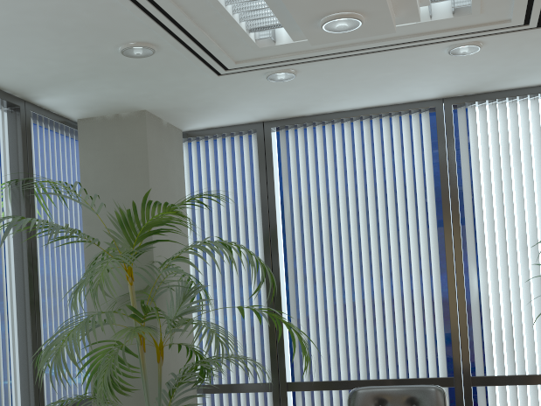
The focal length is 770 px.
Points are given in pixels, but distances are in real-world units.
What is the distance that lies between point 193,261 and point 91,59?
2.50m

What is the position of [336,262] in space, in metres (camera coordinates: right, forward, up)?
(0.57, 6.59, -0.51)

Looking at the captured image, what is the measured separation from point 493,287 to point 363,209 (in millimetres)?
1240

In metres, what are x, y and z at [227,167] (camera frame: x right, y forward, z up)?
(-0.38, 6.96, 0.31)

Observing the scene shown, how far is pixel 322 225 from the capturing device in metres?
6.68

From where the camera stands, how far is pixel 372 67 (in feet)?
18.0

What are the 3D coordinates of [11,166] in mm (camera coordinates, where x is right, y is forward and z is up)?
(-1866, 5560, 260)

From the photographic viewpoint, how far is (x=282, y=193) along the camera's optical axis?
22.4ft

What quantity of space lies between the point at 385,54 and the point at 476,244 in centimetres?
198

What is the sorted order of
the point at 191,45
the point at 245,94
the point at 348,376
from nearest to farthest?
the point at 191,45, the point at 245,94, the point at 348,376

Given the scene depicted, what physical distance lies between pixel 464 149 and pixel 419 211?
61cm

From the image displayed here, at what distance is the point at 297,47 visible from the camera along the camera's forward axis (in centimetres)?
495

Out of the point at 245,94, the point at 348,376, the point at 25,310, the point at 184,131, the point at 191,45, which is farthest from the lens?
the point at 184,131

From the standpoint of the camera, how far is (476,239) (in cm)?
637

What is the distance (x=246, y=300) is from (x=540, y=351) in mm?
2462

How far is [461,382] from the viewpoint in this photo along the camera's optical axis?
6109 mm

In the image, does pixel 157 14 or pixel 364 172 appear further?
pixel 364 172

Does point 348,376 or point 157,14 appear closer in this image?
point 157,14

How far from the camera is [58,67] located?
5009mm

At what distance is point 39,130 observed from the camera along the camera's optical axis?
20.0ft

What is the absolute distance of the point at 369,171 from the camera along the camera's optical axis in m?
6.61

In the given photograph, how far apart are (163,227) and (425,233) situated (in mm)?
2153

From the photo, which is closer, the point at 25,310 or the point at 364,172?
the point at 25,310
